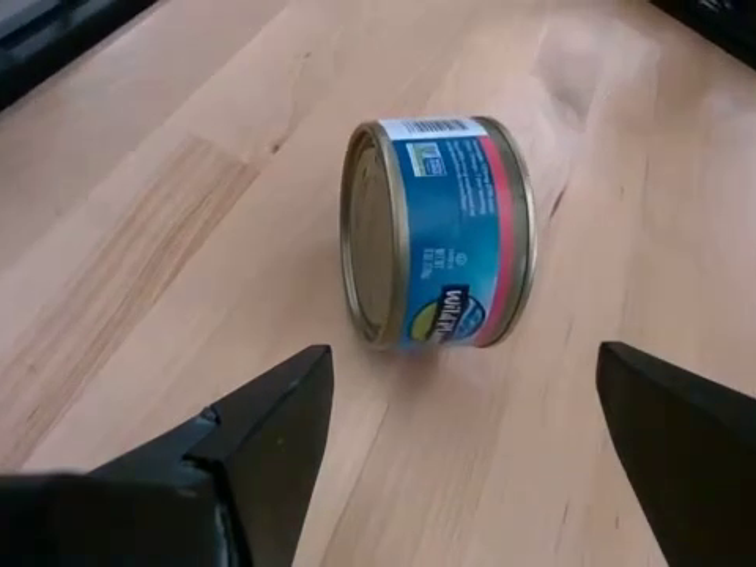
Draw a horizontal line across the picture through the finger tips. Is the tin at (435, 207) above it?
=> Yes.
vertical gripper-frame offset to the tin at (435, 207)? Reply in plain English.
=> Relative to where the jaws point in the wrist view, the tin at (435, 207) is 2.6 centimetres up.
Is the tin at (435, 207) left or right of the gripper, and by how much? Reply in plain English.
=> The left/right gap between the gripper fingers and the tin at (435, 207) measures 0.3 centimetres left.
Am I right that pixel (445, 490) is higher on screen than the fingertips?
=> No.
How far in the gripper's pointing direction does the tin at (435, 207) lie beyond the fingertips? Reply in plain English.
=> The tin at (435, 207) lies ahead of the gripper tips, along the gripper axis, by 4.6 centimetres.
